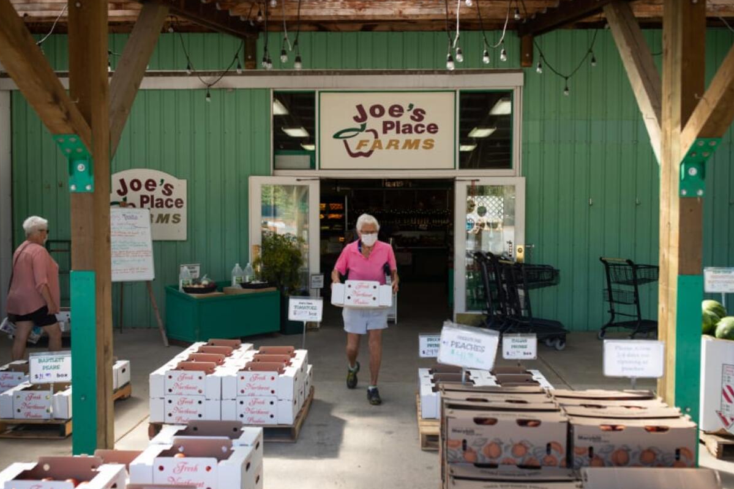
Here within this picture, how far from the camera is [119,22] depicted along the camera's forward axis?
30.9 feet

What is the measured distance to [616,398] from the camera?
12.2 feet

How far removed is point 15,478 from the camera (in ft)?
9.85

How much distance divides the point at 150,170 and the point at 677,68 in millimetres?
7522

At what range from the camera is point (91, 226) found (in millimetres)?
4325

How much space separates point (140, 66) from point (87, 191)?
4.01ft

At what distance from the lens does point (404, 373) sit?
7.14m

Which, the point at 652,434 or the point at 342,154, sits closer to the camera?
the point at 652,434

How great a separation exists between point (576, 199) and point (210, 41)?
595cm

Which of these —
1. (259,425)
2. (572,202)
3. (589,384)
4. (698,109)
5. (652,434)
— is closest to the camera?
(652,434)

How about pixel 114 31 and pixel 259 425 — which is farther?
pixel 114 31

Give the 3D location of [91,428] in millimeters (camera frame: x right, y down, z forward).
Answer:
(-1897, 1265, 4414)

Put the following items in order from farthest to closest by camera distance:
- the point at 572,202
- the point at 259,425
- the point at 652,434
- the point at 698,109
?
the point at 572,202, the point at 259,425, the point at 698,109, the point at 652,434

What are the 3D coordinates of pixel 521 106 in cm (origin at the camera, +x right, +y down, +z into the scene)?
(228, -205, 949)

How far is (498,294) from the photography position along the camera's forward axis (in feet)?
28.8

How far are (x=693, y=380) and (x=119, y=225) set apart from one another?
6423mm

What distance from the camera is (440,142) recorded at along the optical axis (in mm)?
9577

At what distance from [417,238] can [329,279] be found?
10.2 feet

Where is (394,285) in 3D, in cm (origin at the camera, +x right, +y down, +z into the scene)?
(26, 39, 608)

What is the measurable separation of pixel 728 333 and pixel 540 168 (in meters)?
4.84

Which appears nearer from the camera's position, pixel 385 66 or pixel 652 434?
pixel 652 434

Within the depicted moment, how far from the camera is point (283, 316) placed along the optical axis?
9.06m

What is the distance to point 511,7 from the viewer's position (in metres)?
8.43
